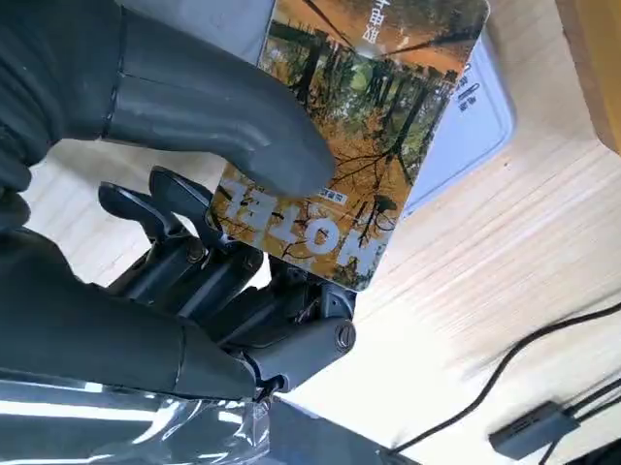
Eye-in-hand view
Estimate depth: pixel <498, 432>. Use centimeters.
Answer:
40.8cm
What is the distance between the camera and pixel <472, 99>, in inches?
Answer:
5.9in
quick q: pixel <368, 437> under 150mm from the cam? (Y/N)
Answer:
N
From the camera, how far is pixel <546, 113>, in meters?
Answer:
0.192m
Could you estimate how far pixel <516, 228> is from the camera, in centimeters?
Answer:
23.3cm
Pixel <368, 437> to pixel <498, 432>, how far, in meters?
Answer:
0.142m
